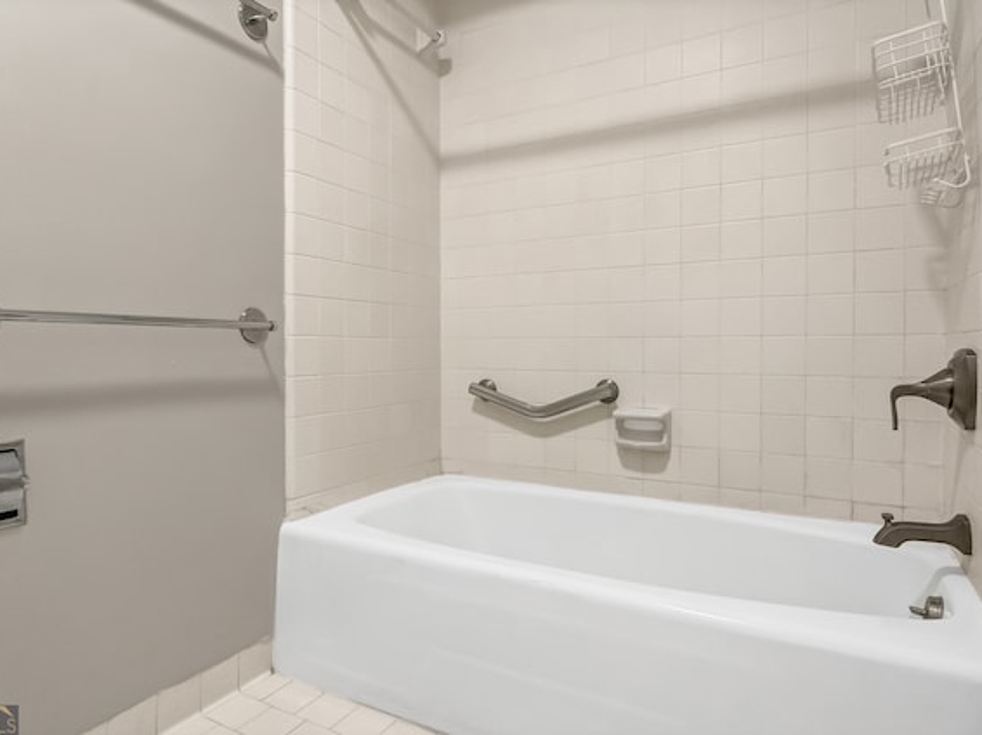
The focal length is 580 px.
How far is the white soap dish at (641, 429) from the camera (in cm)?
187.9
